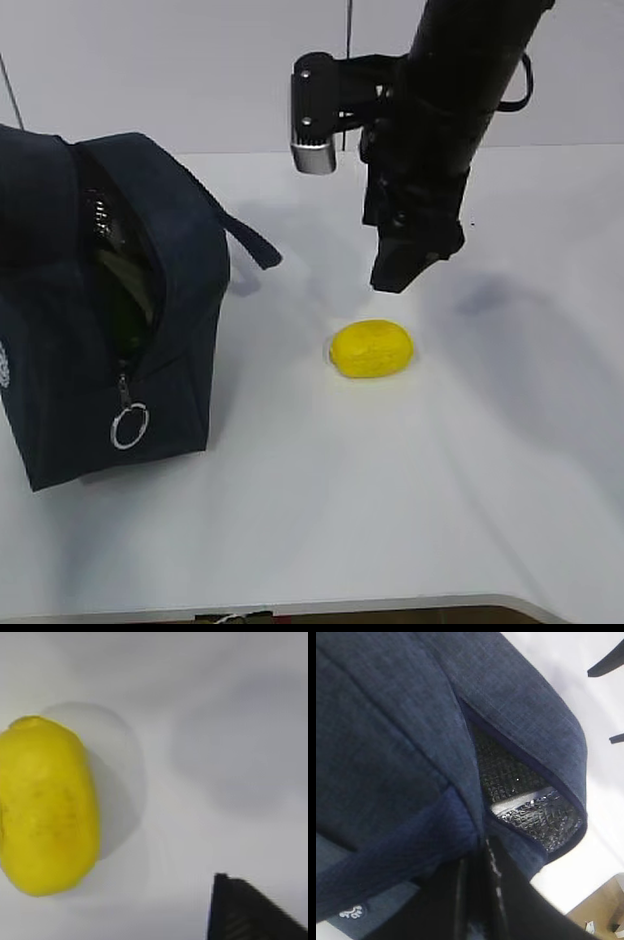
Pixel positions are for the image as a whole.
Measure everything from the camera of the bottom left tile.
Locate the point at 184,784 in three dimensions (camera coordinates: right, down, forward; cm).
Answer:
(1.3, 0.0, 25.3)

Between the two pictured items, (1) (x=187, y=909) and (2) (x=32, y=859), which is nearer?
(2) (x=32, y=859)

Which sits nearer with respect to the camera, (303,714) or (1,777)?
(1,777)

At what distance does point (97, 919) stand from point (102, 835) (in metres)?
0.04

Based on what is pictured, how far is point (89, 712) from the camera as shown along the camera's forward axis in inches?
9.33

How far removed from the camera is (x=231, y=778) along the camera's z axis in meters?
0.26

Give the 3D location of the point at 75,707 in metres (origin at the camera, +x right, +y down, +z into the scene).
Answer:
(-0.032, -0.032, 0.235)

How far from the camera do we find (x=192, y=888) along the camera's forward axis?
26.5 centimetres

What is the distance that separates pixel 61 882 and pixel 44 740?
5.2cm

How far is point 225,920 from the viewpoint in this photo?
111 mm

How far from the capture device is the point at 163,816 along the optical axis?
0.25m

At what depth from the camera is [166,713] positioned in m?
0.25

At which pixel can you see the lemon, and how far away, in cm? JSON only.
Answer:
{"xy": [43, 808], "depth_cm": 19.6}

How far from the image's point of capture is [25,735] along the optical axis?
200 mm

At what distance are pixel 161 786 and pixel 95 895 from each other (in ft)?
0.19

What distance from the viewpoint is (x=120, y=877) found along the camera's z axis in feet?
0.84

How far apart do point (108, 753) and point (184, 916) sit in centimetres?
8.5
